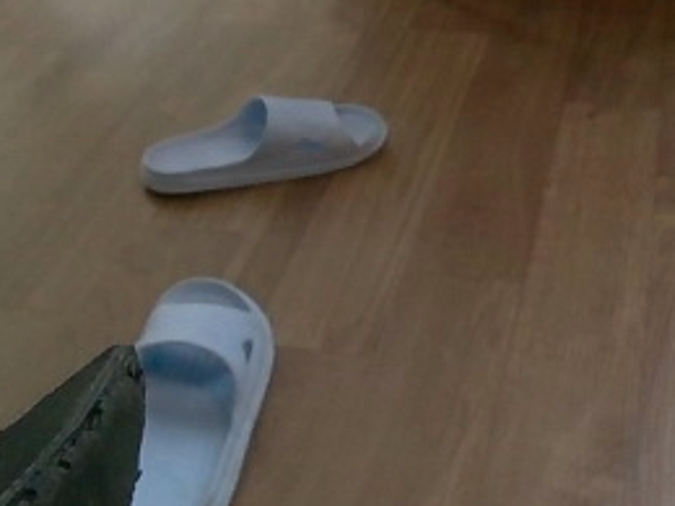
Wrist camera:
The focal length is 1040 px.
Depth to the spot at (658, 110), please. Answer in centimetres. 106.6cm.
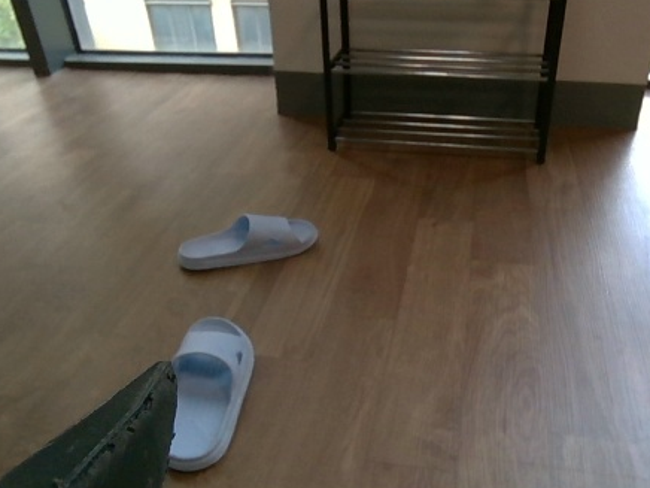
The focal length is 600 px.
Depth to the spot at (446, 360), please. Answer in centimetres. 80.8cm.
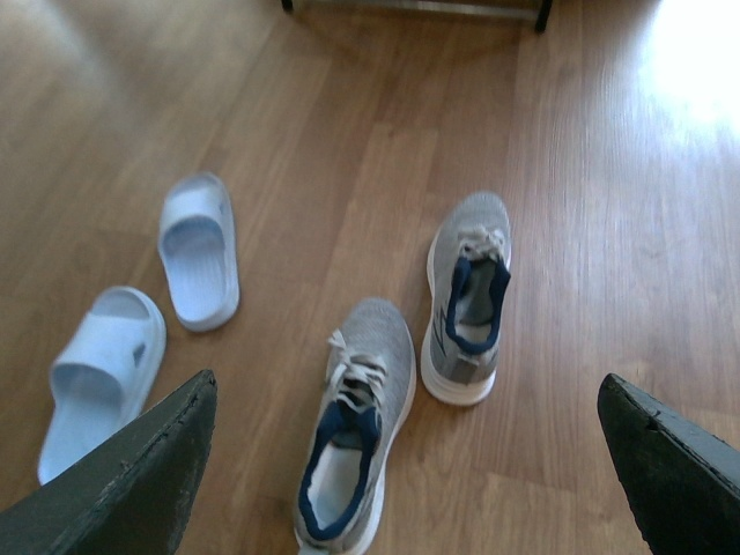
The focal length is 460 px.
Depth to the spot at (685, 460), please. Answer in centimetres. 7.5cm.
